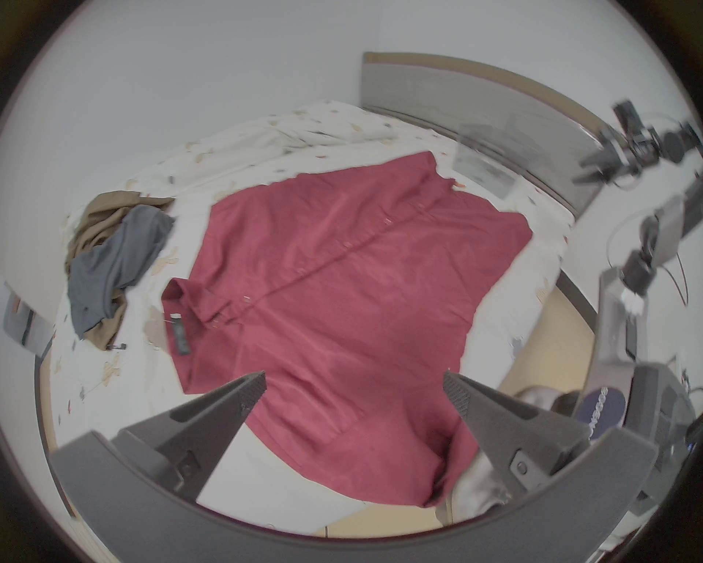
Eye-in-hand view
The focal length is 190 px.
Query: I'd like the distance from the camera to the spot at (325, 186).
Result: 39.4 centimetres.
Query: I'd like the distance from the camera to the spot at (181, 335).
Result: 18.7 centimetres.
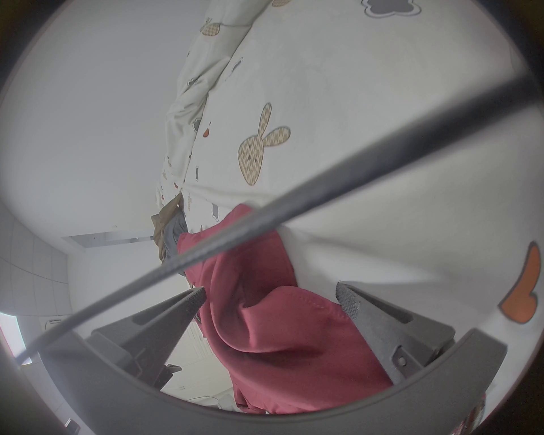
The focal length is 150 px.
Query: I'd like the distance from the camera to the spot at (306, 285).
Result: 11.2 centimetres.
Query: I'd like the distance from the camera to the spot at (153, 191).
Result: 120.0 centimetres.
